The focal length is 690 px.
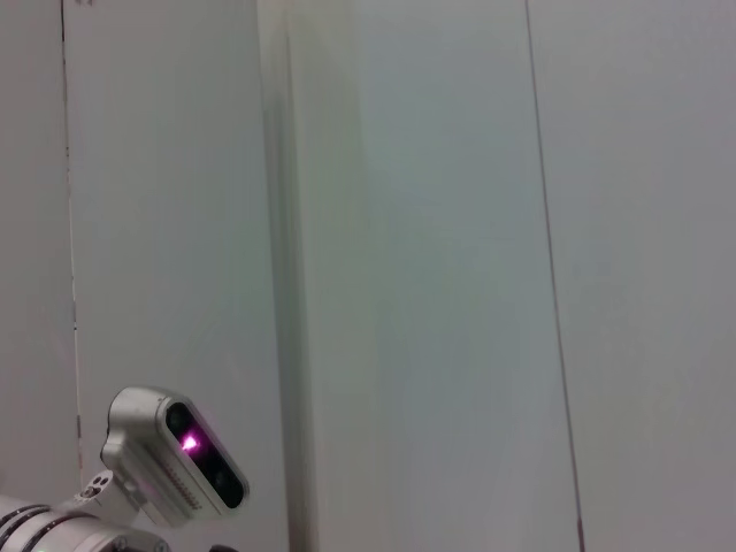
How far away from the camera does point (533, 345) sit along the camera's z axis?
61.1 centimetres

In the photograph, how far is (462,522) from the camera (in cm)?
73.5

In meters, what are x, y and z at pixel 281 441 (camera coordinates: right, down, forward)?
(-0.173, 0.299, 1.281)

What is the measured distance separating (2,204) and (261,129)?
46.1 centimetres

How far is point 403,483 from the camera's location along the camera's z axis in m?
0.862

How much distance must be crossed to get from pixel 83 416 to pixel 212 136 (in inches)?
21.46

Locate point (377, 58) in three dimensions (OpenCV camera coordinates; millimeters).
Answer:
(3, -276, 875)

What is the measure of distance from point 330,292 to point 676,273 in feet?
2.182

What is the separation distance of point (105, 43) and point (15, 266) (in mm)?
426

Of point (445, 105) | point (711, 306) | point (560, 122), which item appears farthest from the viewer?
point (445, 105)

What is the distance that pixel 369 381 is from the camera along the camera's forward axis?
945 millimetres

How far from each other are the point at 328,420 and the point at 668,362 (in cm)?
70.7

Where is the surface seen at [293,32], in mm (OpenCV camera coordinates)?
(-139, -416, 1187)

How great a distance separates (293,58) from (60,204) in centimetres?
47.9

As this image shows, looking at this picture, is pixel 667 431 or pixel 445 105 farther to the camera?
pixel 445 105

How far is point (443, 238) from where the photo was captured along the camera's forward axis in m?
0.741

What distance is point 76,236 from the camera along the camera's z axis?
1226 millimetres

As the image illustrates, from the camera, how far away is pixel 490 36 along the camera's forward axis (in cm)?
65.2

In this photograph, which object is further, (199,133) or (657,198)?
(199,133)

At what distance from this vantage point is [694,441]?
0.465 m

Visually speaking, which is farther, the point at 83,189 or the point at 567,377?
the point at 83,189

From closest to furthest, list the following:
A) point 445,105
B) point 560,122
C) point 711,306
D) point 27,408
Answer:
point 711,306 < point 560,122 < point 445,105 < point 27,408

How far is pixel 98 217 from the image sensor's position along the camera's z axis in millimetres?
1238
